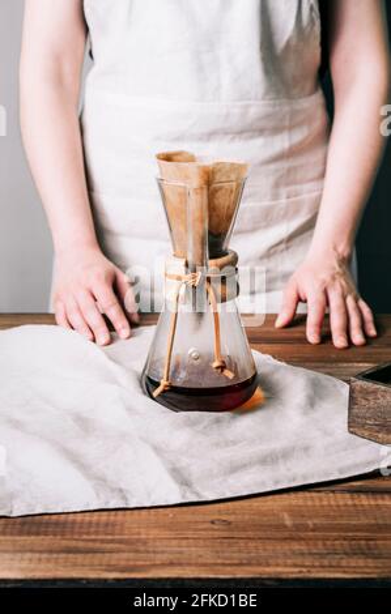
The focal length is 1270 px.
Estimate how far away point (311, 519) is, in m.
1.023
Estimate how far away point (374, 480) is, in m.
1.086
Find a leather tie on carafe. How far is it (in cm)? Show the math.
Position in the image: (173, 328)
Endpoints: (168, 389), (198, 272)
Span in the image = √((198 - 168)² + (389 - 272)²) = 121 px
Real span ≈ 11.0 cm
Distance = focal length × real span / span in the image = 1270 × 11.0 / 121 = 115.5 cm
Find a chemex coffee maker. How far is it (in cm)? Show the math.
Position in the image: (199, 290)
Endpoints: (199, 157), (199, 410)
Span in the image = 410 - 157 = 253 px
Real span ≈ 23.0 cm
Distance = focal length × real span / span in the image = 1270 × 23.0 / 253 = 115.5 cm
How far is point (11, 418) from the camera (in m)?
1.160
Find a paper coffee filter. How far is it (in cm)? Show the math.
Position in the image: (196, 195)
Endpoints: (198, 157), (200, 263)
Span in the image = √((200 - 198)² + (263 - 157)²) = 106 px
Real span ≈ 9.3 cm
Distance = focal length × real span / span in the image = 1270 × 9.3 / 106 = 111.4 cm
